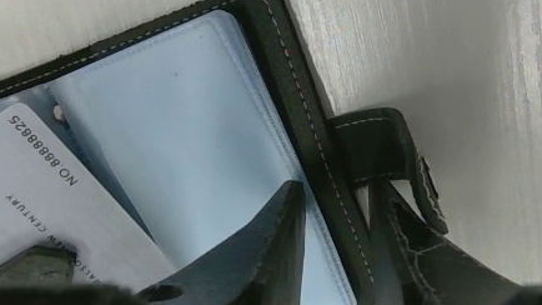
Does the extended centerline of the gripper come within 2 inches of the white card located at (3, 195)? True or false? false
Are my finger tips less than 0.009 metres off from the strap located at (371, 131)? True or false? false
